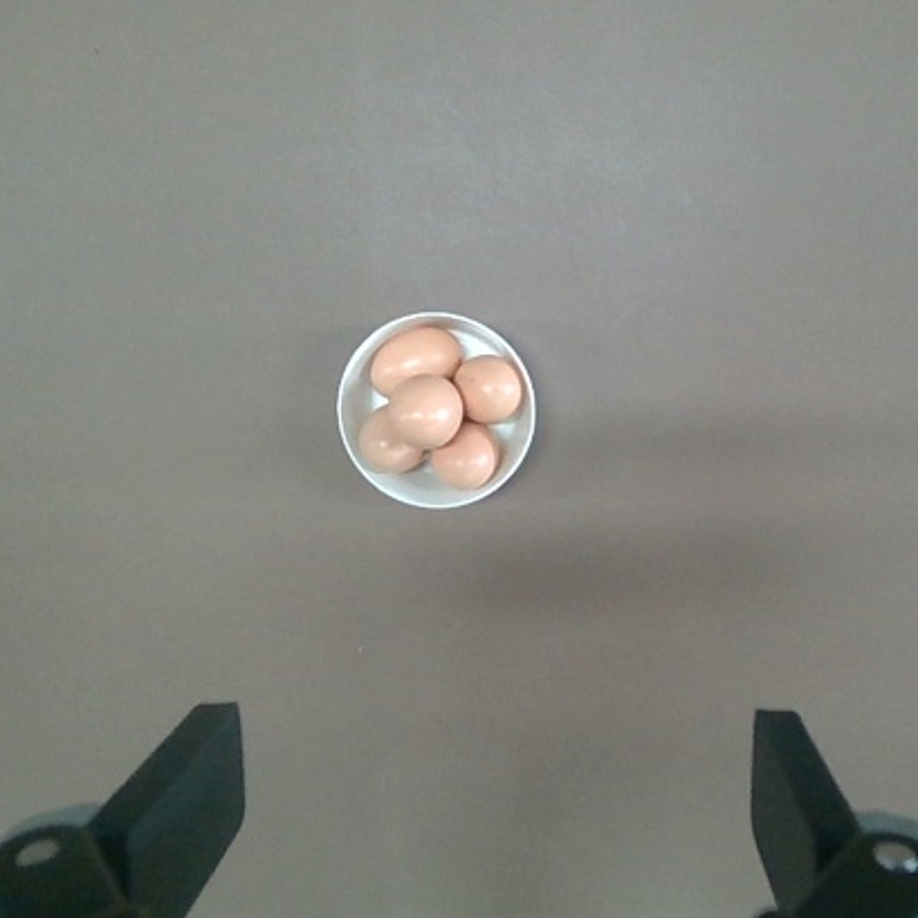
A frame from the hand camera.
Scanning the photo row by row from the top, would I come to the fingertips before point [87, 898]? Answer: Yes.
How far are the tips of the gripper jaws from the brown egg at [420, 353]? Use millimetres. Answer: The fingertips are 380 mm from the brown egg at [420, 353].
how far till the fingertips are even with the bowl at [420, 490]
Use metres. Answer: Close to 0.371 m.
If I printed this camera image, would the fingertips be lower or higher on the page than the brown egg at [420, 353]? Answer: The fingertips are lower in the camera image.
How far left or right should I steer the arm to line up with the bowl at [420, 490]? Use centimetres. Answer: That's 7.4 cm left.
